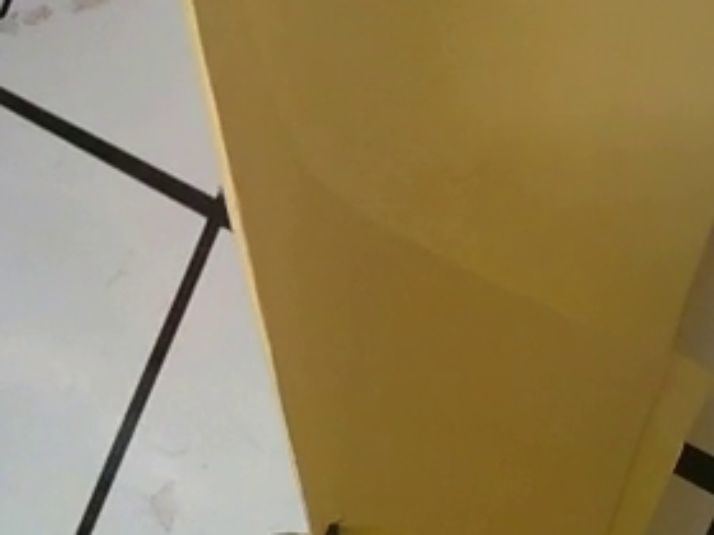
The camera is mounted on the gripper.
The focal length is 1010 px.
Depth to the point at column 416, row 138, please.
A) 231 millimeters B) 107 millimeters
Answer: B)
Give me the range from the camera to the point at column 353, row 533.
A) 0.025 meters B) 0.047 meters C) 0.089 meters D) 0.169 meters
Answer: C)
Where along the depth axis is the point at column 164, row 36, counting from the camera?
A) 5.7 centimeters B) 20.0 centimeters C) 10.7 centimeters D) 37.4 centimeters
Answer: B)
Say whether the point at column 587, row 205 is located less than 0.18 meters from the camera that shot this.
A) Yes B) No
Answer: A)
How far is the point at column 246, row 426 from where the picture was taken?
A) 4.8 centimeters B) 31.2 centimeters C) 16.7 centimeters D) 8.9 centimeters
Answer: C)
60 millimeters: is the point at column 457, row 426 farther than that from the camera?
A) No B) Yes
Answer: B)
